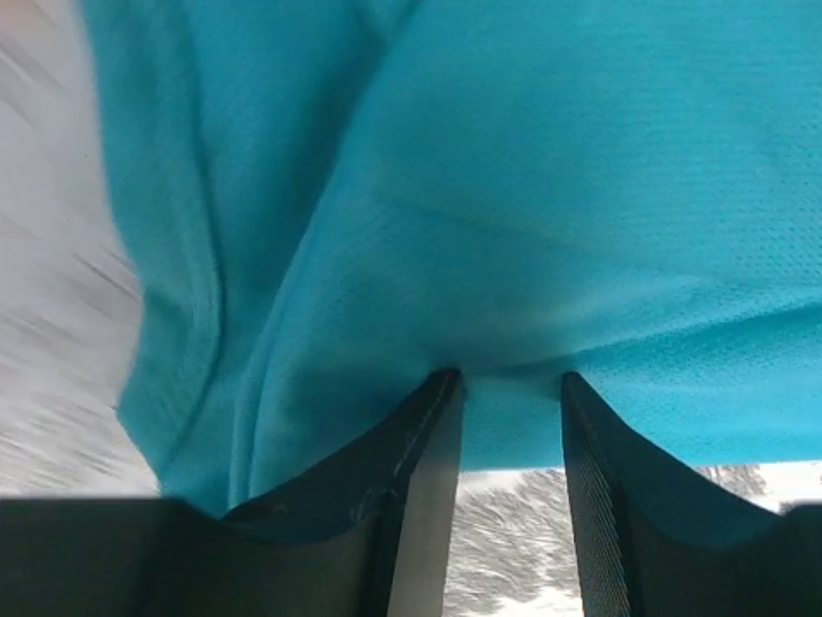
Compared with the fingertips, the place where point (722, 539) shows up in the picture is lower.
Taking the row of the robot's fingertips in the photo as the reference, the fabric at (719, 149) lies above it.
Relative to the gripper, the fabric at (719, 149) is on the right.
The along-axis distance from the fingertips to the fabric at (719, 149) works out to 0.7 centimeters.
